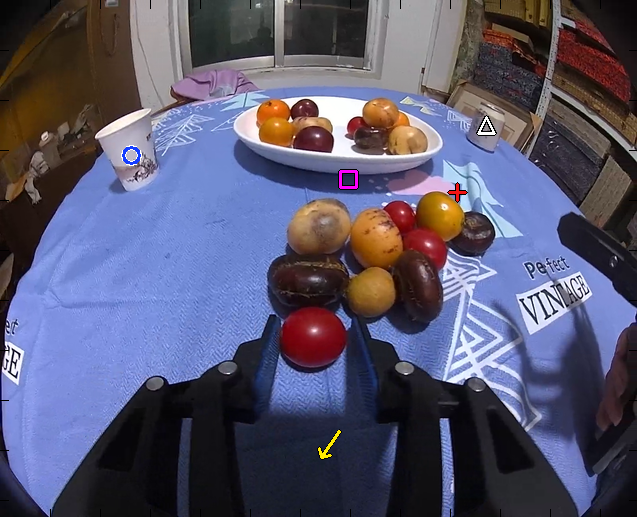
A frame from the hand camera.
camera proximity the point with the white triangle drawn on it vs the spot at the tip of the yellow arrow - the spot at the tip of the yellow arrow
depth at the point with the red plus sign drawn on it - 9.2 inches
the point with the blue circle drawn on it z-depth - 7.6 inches
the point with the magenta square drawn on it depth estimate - 9.1 inches
